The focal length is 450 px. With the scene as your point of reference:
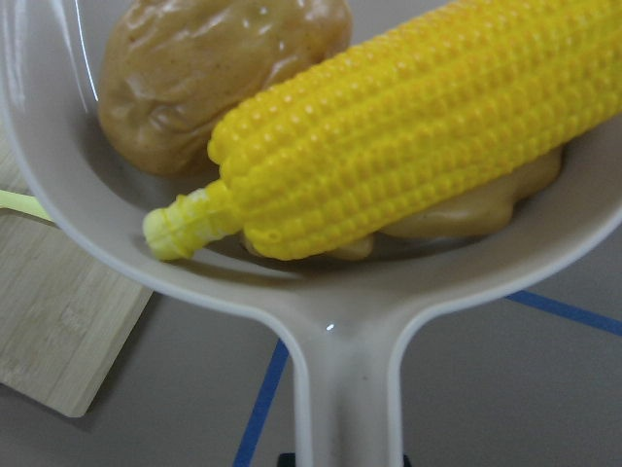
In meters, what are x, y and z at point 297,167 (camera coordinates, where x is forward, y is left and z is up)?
(0.124, 0.004, 0.019)

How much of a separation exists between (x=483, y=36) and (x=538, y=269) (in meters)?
0.07

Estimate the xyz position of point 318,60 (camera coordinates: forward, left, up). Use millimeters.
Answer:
(153, -2, 59)

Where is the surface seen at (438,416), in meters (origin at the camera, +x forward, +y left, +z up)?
(0.289, -0.081, -0.116)

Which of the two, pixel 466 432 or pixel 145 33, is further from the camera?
pixel 466 432

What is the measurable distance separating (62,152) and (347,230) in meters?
0.10

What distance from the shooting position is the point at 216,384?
30.0 centimetres

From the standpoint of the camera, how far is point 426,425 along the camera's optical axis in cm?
28.8

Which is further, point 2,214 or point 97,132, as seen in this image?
point 2,214

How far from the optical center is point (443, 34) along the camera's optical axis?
0.13m

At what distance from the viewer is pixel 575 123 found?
128 millimetres

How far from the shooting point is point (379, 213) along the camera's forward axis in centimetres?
13.4

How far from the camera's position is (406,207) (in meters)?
0.14

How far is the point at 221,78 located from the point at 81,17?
7.9 cm

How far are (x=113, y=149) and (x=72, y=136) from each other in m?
0.01

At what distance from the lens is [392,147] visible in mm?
125

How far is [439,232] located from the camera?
0.15 meters

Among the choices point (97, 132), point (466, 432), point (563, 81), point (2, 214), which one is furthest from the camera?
point (2, 214)

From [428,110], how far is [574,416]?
10.26 inches

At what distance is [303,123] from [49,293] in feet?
0.89

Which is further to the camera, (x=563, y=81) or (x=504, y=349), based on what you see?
(x=504, y=349)

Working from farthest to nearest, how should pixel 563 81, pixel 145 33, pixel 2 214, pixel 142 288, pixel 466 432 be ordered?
pixel 2 214 → pixel 142 288 → pixel 466 432 → pixel 145 33 → pixel 563 81

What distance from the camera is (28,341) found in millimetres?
304
